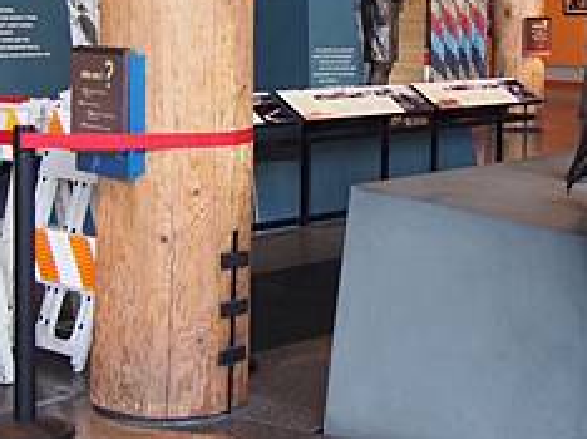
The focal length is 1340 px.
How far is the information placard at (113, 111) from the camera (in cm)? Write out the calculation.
Edge pixels: (108, 46), (108, 178)
Actual size ≈ 35.8 cm
Size in the image = 178 - 46 = 132 px
Depth = focal length * actual size / size in the image = 1340 * 35.8 / 132 = 363.4 cm
